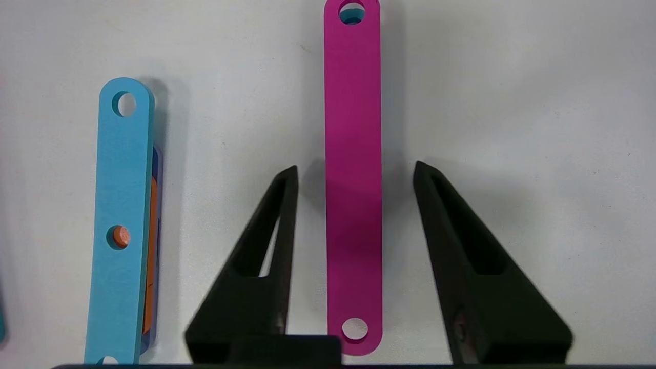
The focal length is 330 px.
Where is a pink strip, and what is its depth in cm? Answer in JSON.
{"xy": [351, 41], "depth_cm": 11.5}
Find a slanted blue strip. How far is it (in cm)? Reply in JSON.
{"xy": [124, 163], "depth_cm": 12.4}
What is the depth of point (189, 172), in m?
0.13
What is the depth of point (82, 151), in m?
0.14
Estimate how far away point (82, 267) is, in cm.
13.9
